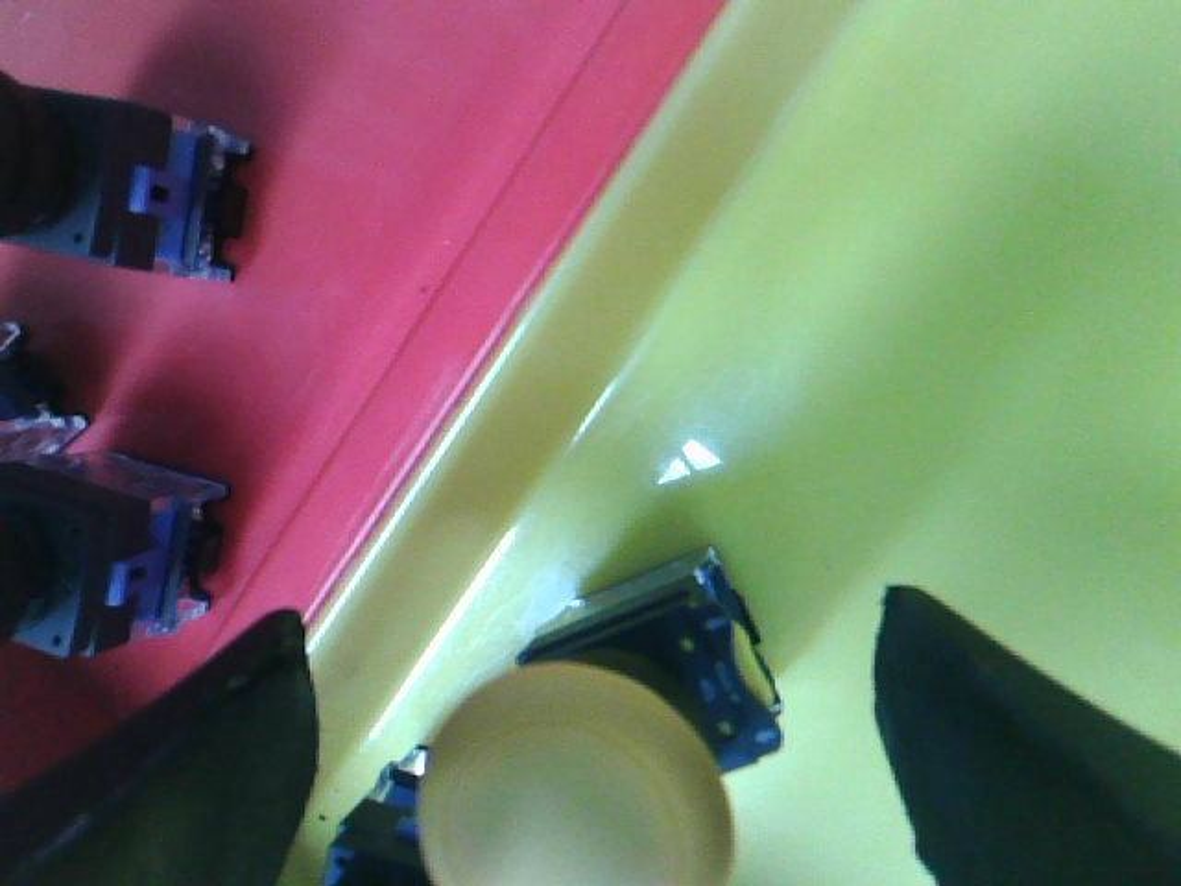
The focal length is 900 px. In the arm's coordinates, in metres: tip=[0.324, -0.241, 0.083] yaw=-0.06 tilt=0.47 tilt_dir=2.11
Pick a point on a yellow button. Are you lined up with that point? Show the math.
Yellow button: at (582, 785)
Going straight down, the gripper lands at: (602, 669)
Error right in the image ≈ 0.003 m
Error up in the image ≈ -0.007 m
Image right, in the arm's axes = (cos(yaw), sin(yaw)) = (cos(-0.06), sin(-0.06)) = (0.998, -0.060)
Image up, in the arm's axes = (-sin(yaw), cos(yaw)) = (0.060, 0.998)
Move = error right * image right + error up * image up = 0.003 * (0.998, -0.060) + (-0.007) * (0.060, 0.998) = (0.003, -0.007) m
Target = tip + move = (0.324, -0.241) + (0.003, -0.007) = (0.327, -0.248) m
Distance to move = sqrt(0.003^2 + (-0.007)^2) = 0.008 m
Lined up (within 0.02 m)? 0.008 < 0.02, so yes
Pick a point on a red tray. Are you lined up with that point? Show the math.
Red tray: at (390, 167)
Going straight down, the gripper lands at: (602, 669)
Error right in the image ≈ -0.055 m
Error up in the image ≈ 0.086 m
Image right, in the arm's axes = (cos(yaw), sin(yaw)) = (cos(-0.06), sin(-0.06)) = (0.998, -0.060)
Image up, in the arm's axes = (-sin(yaw), cos(yaw)) = (0.060, 0.998)
Move = error right * image right + error up * image up = -0.055 * (0.998, -0.060) + 0.086 * (0.060, 0.998) = (-0.050, 0.089) m
Target = tip + move = (0.324, -0.241) + (-0.050, 0.089) = (0.274, -0.152) m
Distance to move = sqrt((-0.050)^2 + 0.089^2) = 0.102 m
Lined up (within 0.02 m)? 0.102 >= 0.02, so no
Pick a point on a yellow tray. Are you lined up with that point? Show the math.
Yellow tray: at (923, 314)
Going straight down, the gripper lands at: (602, 669)
Error right in the image ≈ 0.044 m
Error up in the image ≈ 0.051 m
Image right, in the arm's axes = (cos(yaw), sin(yaw)) = (cos(-0.06), sin(-0.06)) = (0.998, -0.060)
Image up, in the arm's axes = (-sin(yaw), cos(yaw)) = (0.060, 0.998)
Move = error right * image right + error up * image up = 0.044 * (0.998, -0.060) + 0.051 * (0.060, 0.998) = (0.047, 0.048) m
Target = tip + move = (0.324, -0.241) + (0.047, 0.048) = (0.371, -0.193) m
Distance to move = sqrt(0.047^2 + 0.048^2) = 0.067 m
Lined up (within 0.02 m)? 0.067 >= 0.02, so no
